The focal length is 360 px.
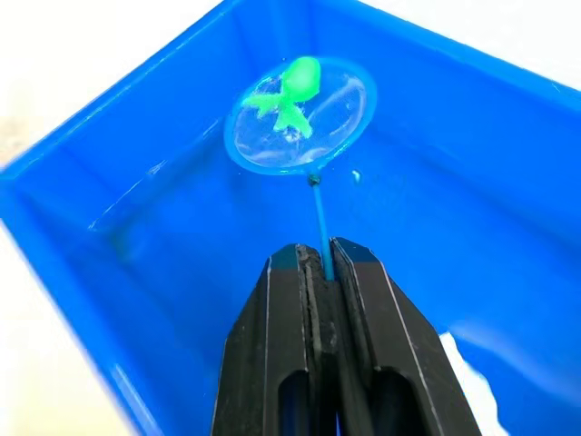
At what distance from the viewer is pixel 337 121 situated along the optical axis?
0.505ft

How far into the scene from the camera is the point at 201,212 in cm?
22.3

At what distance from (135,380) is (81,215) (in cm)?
12.0

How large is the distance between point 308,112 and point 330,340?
0.123 metres

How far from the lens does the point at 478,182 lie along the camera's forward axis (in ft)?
0.630

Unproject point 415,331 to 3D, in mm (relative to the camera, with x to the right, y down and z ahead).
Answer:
(21, 20, 60)

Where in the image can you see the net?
(300,116)

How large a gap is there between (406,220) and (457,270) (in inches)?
1.43

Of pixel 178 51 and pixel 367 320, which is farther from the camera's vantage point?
pixel 178 51

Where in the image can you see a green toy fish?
[292,95]

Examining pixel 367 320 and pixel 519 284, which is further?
pixel 519 284

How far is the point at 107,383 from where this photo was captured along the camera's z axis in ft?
0.376

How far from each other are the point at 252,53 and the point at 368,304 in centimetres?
20.0

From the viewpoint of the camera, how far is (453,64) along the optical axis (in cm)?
16.2

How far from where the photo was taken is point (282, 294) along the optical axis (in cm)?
6.7

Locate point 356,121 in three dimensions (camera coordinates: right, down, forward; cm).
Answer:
(2.7, -3.9, 14.7)

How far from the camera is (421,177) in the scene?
204 mm

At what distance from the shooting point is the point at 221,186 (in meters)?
0.228
